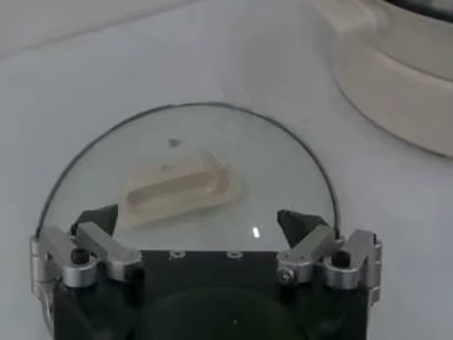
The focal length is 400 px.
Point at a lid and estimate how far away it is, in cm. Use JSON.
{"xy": [201, 166], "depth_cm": 34.1}
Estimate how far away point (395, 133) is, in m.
0.37
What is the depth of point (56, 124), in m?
0.49
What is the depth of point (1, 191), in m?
0.44
